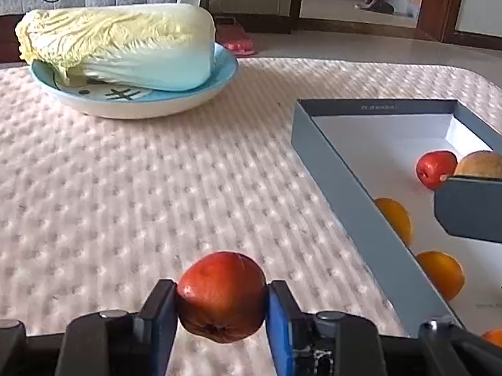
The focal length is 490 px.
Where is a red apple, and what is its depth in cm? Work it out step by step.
Position in the image: (222, 303)
Edges: (222, 252), (222, 343)
Apparent size = 343 - 252 = 91 px
Real size ≈ 2.8 cm
Distance = focal length × real size / apparent size = 490 × 2.8 / 91 = 15.1 cm
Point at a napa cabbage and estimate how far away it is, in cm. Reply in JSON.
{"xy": [119, 45], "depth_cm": 43.1}
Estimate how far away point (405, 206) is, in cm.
34.9
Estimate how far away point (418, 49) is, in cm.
245.7
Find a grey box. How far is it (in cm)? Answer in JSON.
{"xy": [356, 213], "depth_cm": 30.6}
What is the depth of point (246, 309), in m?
0.138
